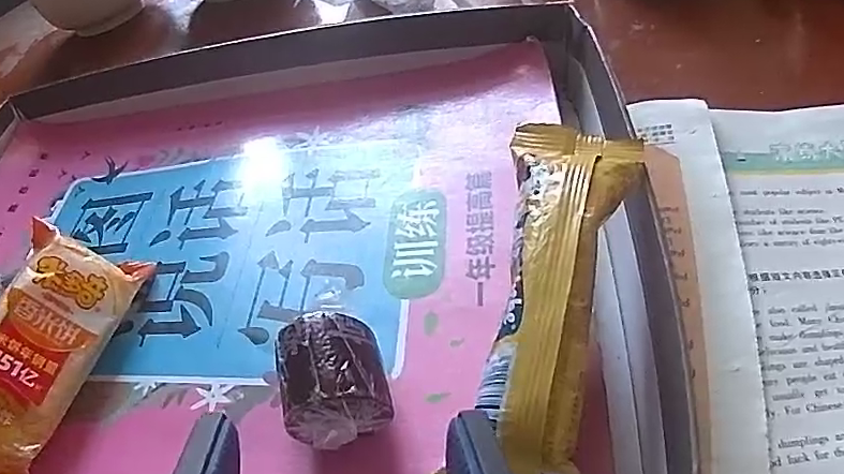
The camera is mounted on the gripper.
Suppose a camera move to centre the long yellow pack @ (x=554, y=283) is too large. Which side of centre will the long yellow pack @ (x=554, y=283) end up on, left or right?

Left

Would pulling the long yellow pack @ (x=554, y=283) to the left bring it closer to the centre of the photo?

Yes

